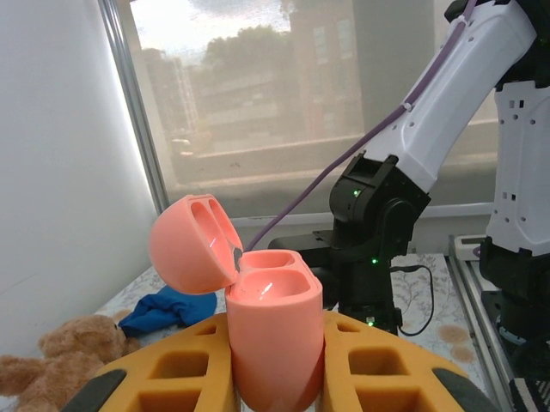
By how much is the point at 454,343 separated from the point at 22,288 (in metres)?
0.734

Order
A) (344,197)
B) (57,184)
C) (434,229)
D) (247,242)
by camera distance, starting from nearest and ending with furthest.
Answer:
(344,197), (57,184), (434,229), (247,242)

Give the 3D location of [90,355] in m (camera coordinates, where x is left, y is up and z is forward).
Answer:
(0.254, -0.210, 0.470)

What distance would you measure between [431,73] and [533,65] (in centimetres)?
10.9

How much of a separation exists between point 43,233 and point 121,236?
0.201 meters

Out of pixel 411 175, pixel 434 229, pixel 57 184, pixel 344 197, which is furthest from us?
pixel 434 229

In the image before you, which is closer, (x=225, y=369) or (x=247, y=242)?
(x=225, y=369)

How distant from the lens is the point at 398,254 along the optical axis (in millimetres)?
303

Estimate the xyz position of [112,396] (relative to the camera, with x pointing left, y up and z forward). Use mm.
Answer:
(26, -32, 55)

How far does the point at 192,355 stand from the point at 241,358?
1.0 centimetres

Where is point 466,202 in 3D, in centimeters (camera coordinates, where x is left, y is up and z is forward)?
(-44.8, 0.9, 77.2)

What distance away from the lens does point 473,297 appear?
0.559 metres

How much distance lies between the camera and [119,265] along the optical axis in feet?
2.747

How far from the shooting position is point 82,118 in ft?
2.486

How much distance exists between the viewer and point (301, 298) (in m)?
0.067

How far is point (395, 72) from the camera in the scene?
73.1cm

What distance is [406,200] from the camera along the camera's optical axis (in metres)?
0.292

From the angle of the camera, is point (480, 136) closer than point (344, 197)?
No

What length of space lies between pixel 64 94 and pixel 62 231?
0.292 metres

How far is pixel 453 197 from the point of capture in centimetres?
77.7

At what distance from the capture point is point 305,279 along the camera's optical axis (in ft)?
0.239

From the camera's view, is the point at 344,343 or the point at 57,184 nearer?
the point at 344,343
